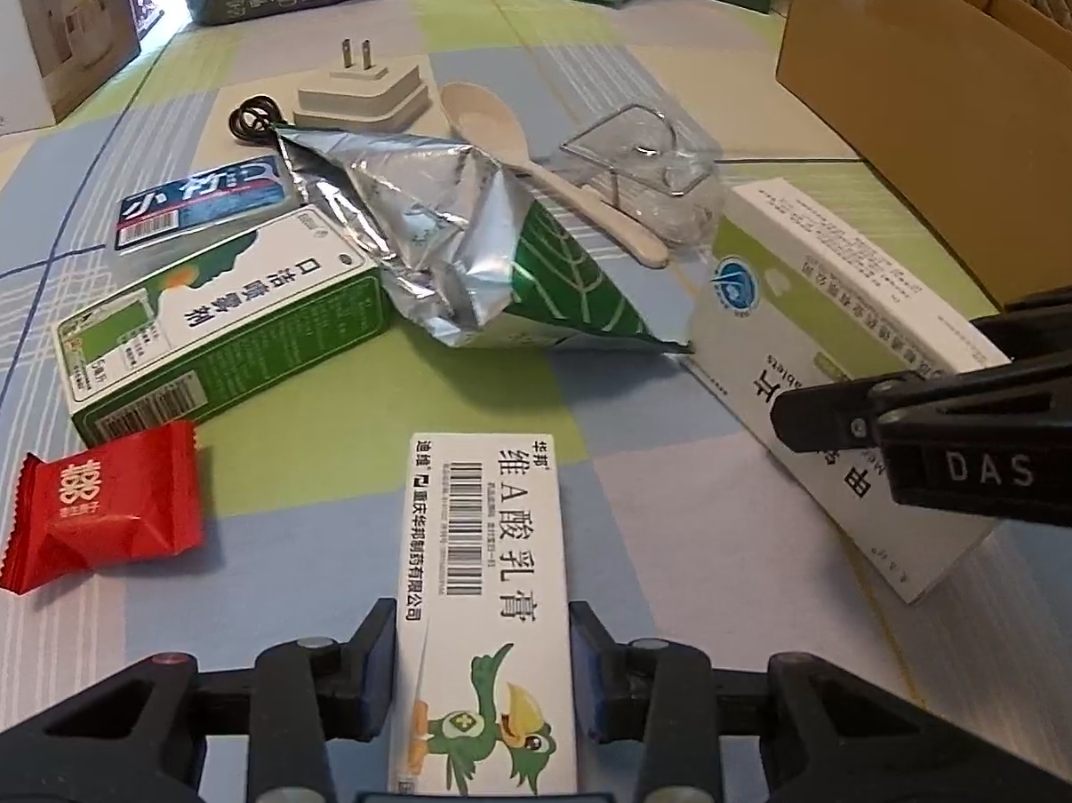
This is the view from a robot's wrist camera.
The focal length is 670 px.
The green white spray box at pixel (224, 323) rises 3.0 cm from the table.
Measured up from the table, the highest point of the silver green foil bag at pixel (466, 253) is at 4.3 cm.
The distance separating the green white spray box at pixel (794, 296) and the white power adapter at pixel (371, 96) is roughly 24.2 cm.
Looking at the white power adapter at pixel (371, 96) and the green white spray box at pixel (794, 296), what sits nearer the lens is the green white spray box.
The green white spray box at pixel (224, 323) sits 20.0 cm from the camera.
